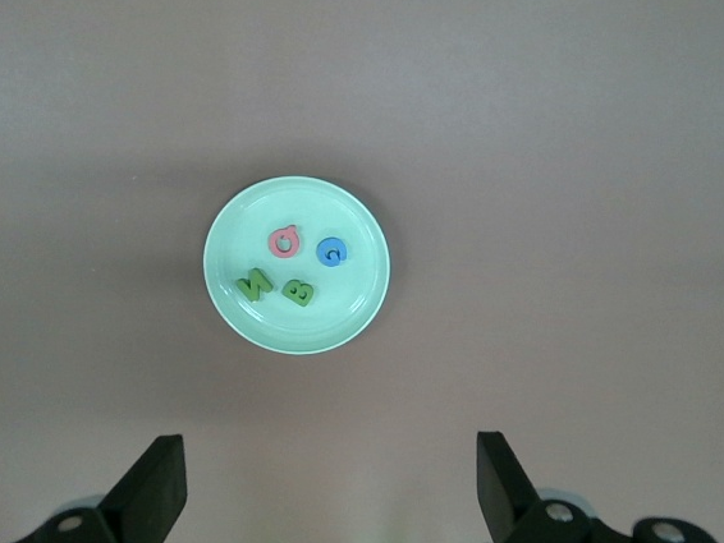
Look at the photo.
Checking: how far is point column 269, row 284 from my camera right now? 0.552 m
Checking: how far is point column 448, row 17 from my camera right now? 0.484 m
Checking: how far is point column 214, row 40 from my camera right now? 0.487 m
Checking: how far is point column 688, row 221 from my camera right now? 0.545 m
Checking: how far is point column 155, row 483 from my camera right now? 0.129 m
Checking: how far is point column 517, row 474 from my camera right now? 0.122 m
